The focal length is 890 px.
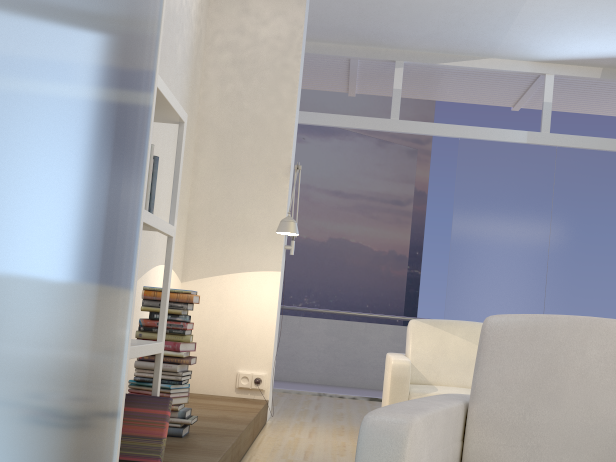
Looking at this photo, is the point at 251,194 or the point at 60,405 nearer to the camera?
the point at 60,405

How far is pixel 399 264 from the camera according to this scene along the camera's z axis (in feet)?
52.2

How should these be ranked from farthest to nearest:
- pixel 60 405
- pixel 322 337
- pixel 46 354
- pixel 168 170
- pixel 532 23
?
pixel 322 337, pixel 532 23, pixel 168 170, pixel 60 405, pixel 46 354

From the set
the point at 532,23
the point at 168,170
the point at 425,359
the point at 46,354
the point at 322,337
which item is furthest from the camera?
the point at 322,337

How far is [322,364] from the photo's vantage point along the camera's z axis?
9979mm

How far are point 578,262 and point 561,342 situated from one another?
6.66 metres

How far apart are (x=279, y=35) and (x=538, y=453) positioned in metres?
4.68

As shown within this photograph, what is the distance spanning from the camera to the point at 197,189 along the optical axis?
6471mm

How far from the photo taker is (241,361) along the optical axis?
6.34 meters

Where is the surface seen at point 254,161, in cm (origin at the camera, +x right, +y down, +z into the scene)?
(-39, -50, 648)

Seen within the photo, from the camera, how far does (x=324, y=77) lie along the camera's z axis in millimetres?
10140

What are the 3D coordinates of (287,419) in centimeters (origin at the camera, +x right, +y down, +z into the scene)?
(-15, 142, 662)

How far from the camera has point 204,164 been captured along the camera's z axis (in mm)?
6486

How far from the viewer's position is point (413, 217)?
54.9 ft

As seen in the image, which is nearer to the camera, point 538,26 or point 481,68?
point 538,26

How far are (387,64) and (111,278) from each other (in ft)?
26.0

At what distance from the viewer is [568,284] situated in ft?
29.2

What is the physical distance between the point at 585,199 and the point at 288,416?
13.4ft

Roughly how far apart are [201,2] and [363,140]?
30.5 feet

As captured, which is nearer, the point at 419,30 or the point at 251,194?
the point at 251,194

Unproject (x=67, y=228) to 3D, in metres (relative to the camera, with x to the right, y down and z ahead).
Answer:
(-0.40, 0.00, 1.47)

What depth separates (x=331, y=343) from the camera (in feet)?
32.8

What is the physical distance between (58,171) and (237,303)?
501 centimetres
